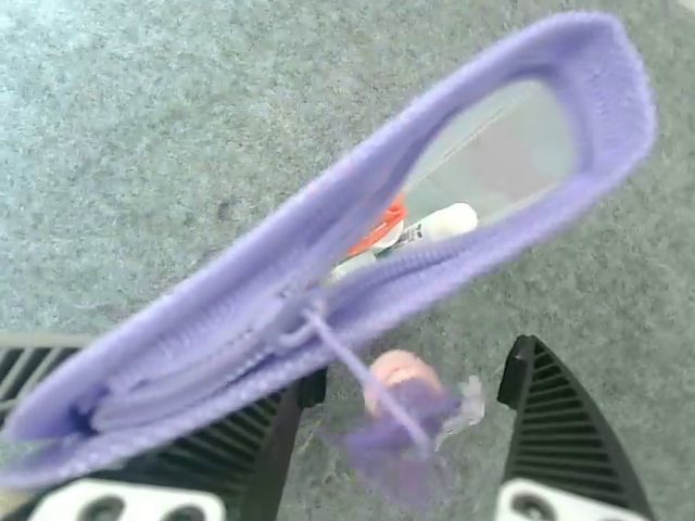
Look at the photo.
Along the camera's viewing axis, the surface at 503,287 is 29.5 cm out.
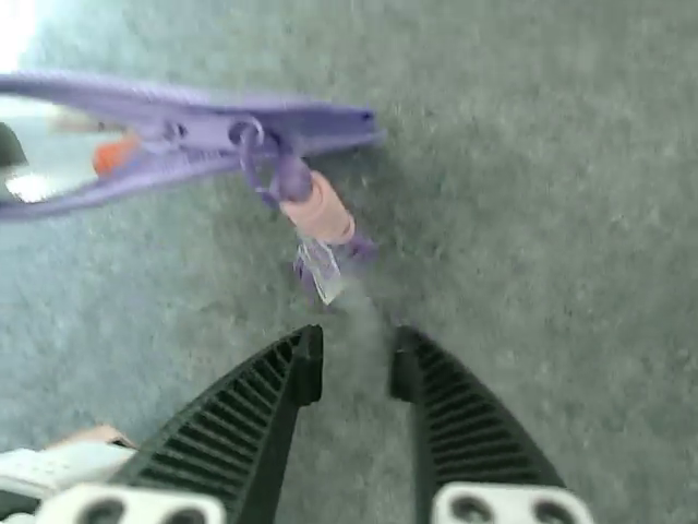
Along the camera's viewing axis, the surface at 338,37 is 34.2 cm out.
